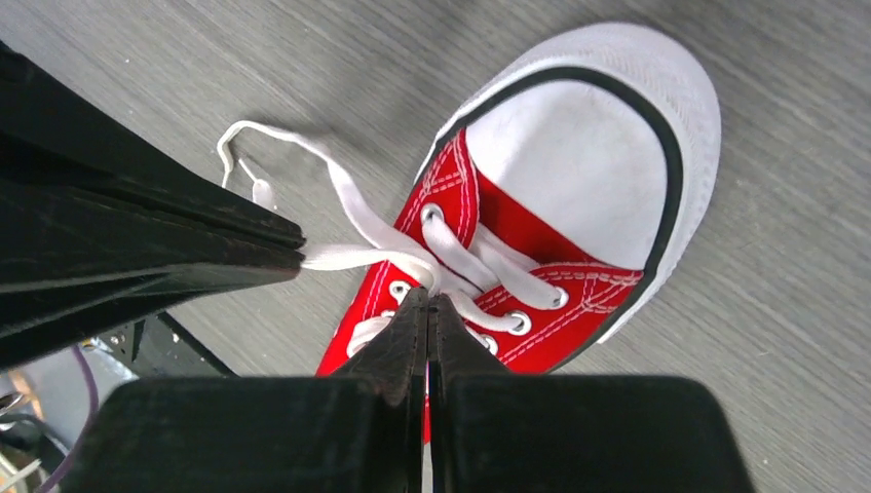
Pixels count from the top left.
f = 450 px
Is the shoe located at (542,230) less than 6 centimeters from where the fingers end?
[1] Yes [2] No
[1] Yes

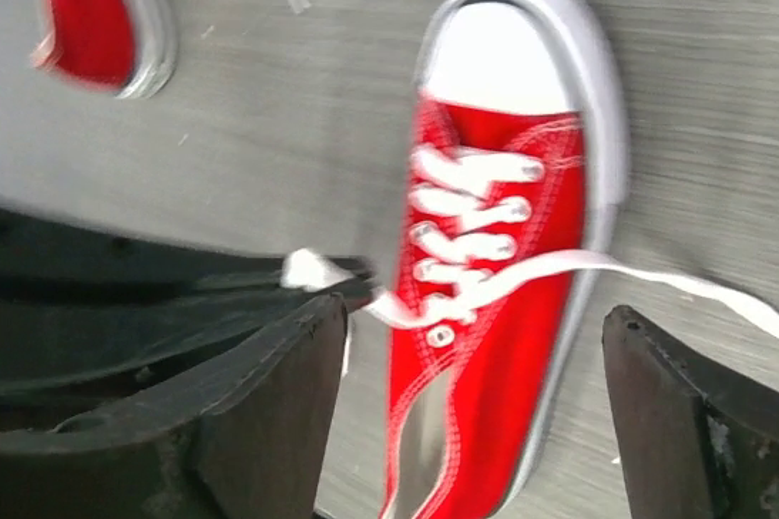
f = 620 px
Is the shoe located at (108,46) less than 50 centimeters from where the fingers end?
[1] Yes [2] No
[1] Yes

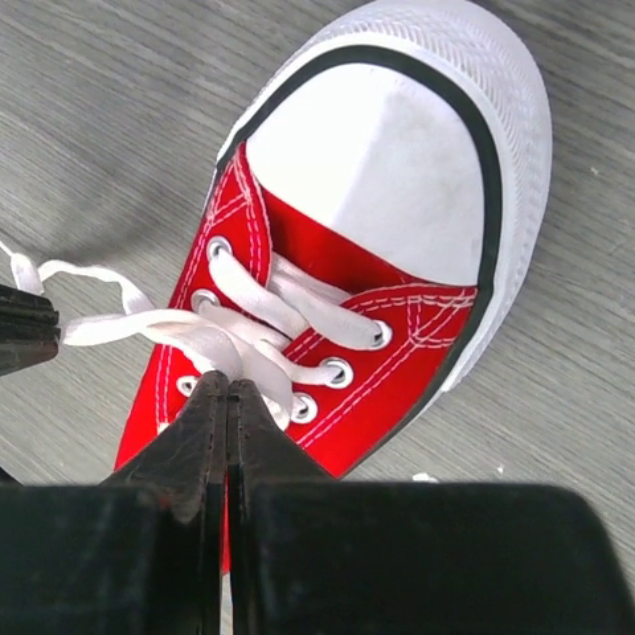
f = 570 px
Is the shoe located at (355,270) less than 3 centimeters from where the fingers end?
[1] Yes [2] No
[2] No

